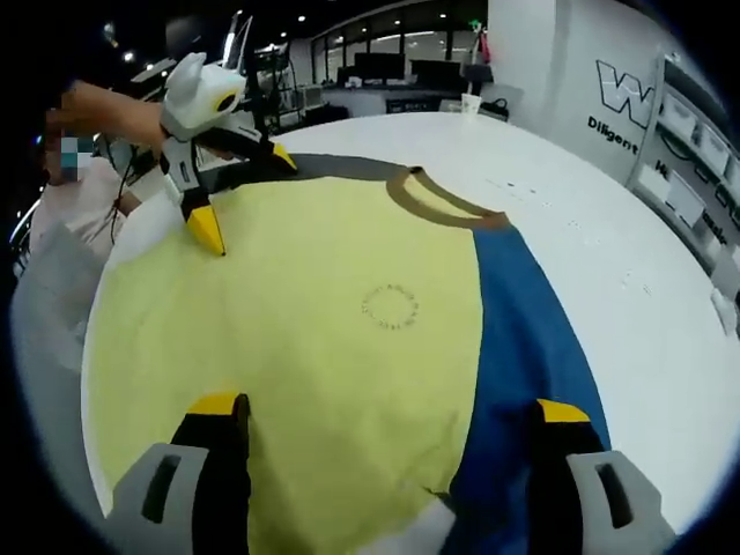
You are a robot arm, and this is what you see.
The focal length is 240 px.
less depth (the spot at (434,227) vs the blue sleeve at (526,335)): blue sleeve at (526,335)
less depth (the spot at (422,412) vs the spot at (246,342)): spot at (422,412)
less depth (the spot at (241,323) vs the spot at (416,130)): spot at (241,323)
